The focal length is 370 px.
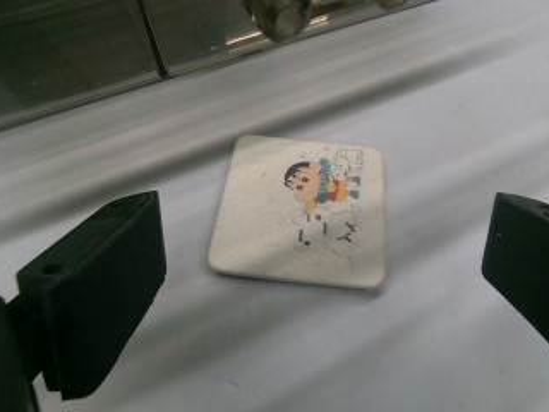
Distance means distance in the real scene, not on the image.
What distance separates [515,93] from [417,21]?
0.211ft

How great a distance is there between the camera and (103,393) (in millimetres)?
111

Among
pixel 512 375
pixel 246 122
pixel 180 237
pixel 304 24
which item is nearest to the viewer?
pixel 304 24

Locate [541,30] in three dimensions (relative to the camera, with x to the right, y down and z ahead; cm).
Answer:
(14.1, -9.3, 18.6)

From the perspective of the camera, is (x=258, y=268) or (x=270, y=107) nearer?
(x=258, y=268)

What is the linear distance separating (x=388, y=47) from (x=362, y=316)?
13.4 centimetres

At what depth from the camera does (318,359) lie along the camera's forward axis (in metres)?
0.112

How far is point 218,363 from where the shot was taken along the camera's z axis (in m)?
0.113

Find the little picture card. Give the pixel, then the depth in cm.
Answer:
(299,210), 13.3 cm

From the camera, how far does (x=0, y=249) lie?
5.37 inches

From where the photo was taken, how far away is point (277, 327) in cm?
11.7

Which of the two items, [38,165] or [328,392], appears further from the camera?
[38,165]

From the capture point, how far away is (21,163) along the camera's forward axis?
0.510ft

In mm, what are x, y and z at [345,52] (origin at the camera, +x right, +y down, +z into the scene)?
(35, -75, 180)

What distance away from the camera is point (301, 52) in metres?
0.181

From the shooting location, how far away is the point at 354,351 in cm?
11.2

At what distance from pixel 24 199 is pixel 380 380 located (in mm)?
142

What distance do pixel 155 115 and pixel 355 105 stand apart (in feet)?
0.287
